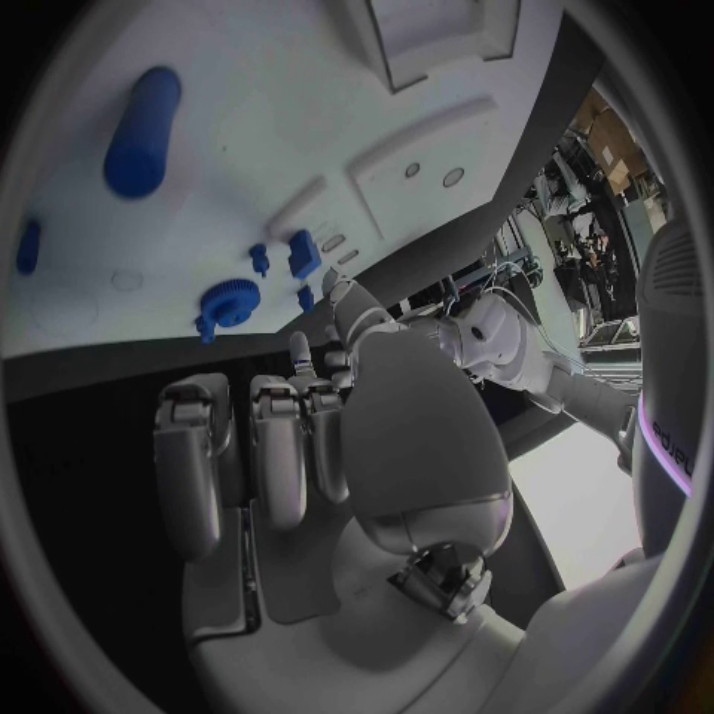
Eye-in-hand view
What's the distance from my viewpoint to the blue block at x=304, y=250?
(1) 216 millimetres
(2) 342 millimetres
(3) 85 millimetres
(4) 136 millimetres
(4) 136 millimetres
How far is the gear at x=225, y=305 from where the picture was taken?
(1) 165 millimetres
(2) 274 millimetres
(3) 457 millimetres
(1) 165 millimetres
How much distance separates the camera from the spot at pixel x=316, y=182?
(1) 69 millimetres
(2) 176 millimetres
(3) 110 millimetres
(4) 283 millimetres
(3) 110 millimetres
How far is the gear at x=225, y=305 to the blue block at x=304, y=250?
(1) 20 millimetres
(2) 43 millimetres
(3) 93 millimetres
(3) 93 millimetres
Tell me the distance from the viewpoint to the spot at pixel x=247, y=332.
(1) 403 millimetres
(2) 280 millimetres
(2) 280 millimetres
